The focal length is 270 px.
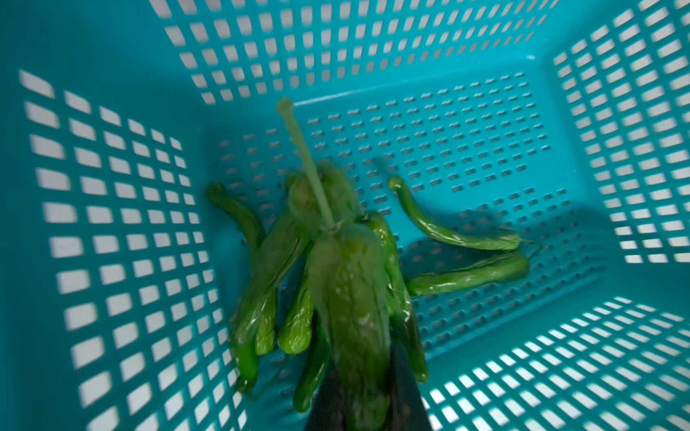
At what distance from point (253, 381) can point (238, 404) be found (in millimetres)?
11

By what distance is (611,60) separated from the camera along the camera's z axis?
0.183 meters

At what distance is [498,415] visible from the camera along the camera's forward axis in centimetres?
15.1

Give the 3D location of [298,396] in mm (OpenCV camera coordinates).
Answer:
(-26, 97, 163)

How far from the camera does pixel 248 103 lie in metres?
0.176

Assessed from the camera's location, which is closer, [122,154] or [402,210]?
[122,154]

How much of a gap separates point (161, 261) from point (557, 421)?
0.693ft

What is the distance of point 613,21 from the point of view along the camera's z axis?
177 mm

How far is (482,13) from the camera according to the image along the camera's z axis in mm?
165

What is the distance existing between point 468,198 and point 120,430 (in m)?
0.213

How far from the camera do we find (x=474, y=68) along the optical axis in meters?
0.213

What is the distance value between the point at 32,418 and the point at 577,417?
0.708ft

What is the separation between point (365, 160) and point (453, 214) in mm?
75

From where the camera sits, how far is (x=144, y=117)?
0.143 m

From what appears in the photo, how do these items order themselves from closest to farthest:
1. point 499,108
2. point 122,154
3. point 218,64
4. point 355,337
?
point 355,337 → point 122,154 → point 218,64 → point 499,108

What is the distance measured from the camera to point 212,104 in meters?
0.171

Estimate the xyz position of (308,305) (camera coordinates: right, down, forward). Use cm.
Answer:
(-2.0, 4.7, 15.9)

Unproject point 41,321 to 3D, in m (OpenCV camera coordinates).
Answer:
(-0.085, 0.028, 0.083)

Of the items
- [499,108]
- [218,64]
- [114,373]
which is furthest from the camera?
[499,108]

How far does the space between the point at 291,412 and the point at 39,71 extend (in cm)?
18.6

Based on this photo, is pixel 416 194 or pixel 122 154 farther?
pixel 416 194

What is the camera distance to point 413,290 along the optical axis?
177 millimetres

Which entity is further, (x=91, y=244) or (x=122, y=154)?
(x=122, y=154)
